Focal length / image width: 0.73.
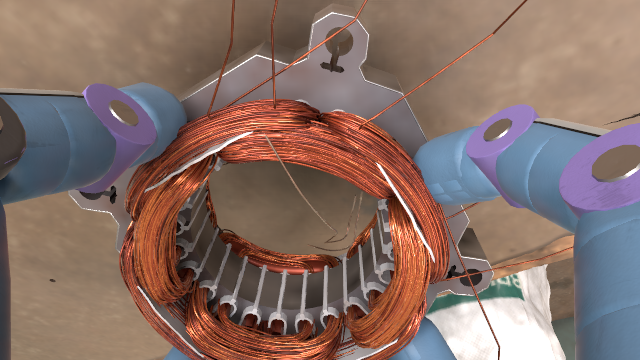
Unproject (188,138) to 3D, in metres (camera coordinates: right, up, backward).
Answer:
(-0.038, 0.012, -0.135)

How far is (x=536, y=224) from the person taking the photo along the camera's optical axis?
0.854 feet

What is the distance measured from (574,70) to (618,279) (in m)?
0.152

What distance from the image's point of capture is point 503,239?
27.0 cm

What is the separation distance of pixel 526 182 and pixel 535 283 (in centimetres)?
87.5

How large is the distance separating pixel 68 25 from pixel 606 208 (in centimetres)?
19.0

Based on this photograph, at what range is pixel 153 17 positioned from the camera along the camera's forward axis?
18.0 centimetres

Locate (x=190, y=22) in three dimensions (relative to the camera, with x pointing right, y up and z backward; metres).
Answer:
(-0.050, 0.060, -0.181)

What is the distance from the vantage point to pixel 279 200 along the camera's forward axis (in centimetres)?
25.1

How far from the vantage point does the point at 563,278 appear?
5.095 ft

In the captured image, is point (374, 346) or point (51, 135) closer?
point (51, 135)

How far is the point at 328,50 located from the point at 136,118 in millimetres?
60

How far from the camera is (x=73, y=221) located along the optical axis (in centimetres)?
26.7

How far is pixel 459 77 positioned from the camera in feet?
0.642

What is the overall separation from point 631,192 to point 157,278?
5.31 inches

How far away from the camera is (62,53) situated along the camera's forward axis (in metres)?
0.192

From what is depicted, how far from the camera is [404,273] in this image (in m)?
0.153

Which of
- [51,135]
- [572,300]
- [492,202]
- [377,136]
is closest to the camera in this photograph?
[51,135]

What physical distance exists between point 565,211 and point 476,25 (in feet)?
0.356

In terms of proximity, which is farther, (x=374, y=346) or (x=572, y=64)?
(x=572, y=64)

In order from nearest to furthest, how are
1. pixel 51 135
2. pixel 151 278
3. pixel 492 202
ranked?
pixel 51 135
pixel 151 278
pixel 492 202

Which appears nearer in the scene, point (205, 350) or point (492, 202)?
point (205, 350)

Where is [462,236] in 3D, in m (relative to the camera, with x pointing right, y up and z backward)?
(0.057, -0.022, -0.188)
